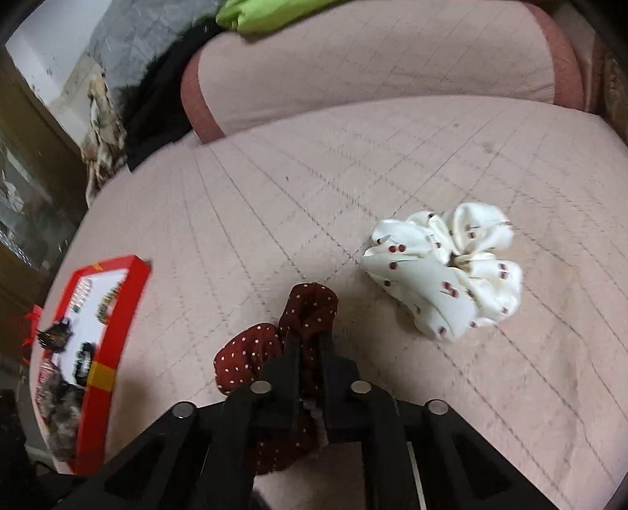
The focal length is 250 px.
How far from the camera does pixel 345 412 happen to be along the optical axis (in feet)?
0.213

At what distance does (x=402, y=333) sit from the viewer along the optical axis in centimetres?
12.8

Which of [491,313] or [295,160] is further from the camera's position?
[295,160]

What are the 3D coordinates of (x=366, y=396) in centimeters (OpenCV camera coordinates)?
(1.7, 4.4, 6.9)

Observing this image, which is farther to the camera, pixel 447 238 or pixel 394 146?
pixel 394 146

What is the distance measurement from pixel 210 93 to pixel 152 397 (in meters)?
0.476

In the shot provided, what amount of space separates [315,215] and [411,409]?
157 millimetres

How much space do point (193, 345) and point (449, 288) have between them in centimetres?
17.5

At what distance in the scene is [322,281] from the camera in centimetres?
16.3

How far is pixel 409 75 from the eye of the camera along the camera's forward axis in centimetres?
28.0

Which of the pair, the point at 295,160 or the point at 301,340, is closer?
the point at 301,340

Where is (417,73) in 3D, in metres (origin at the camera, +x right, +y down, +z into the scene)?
(0.153, -0.269, 0.274)

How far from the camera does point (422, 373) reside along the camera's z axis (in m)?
0.112

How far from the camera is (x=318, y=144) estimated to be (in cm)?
26.4

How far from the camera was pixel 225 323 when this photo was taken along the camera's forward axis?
16.9 cm

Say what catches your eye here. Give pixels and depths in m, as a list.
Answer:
- red dotted scrunchie [268,346]: 0.122 m

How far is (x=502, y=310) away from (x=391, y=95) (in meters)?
0.347

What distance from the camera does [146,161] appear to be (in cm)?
49.7
